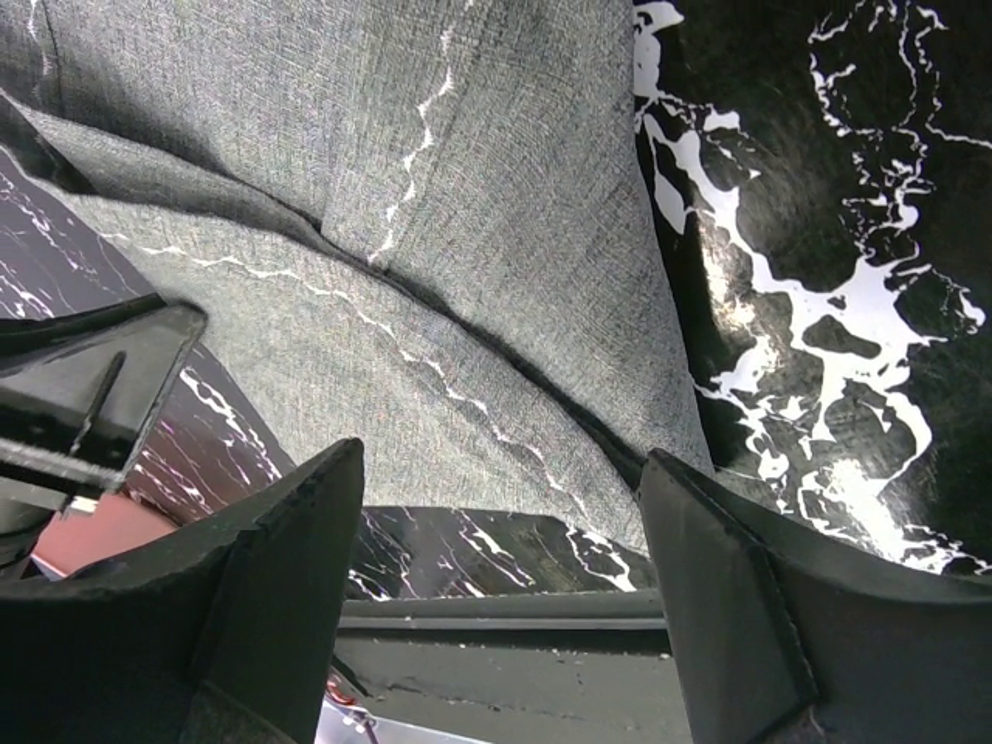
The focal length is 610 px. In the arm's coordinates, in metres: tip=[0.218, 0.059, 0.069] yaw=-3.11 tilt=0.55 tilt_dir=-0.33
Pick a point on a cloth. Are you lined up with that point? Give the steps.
Cloth: at (394, 194)
Spot straight below the gripper: (560, 374)
Gap right in the image: about -0.066 m
Gap up in the image: about 0.035 m
Image right, in the arm's axes = (cos(yaw), sin(yaw)) = (cos(-3.11), sin(-3.11)) = (-1.000, -0.032)
Image up, in the arm's axes = (-sin(yaw), cos(yaw)) = (0.032, -1.000)
Move = gap right * image right + gap up * image up = -0.066 * (-1.000, -0.032) + 0.035 * (0.032, -1.000) = (0.067, -0.033) m
Goal = tip + move = (0.218, 0.059) + (0.067, -0.033) = (0.285, 0.026) m
Length of the move = sqrt(0.067^2 + (-0.033)^2) = 0.075 m
Lined up (within 0.02 m)? 0.075 >= 0.02, so no
